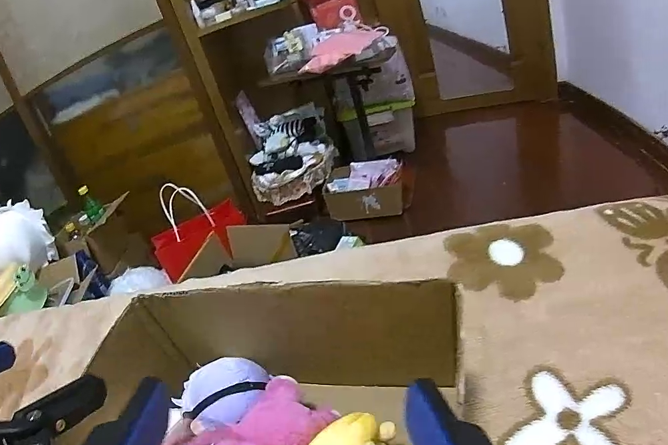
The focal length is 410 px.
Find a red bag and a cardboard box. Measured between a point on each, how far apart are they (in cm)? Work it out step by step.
Red bag: pixel (176, 248), depth ≈ 92.9 cm
Cardboard box: pixel (373, 202), depth ≈ 120.7 cm
Offset in the image plane ≈ 53.7 cm
Depth offset = 120.7 - 92.9 = 27.8 cm
Straight-line distance = sqrt(offset in the image plane^2 + depth offset^2) = sqrt(53.7^2 + 27.8^2) = 60.5 cm
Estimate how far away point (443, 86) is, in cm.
171.2
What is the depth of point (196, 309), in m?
0.299
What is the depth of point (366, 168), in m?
1.265
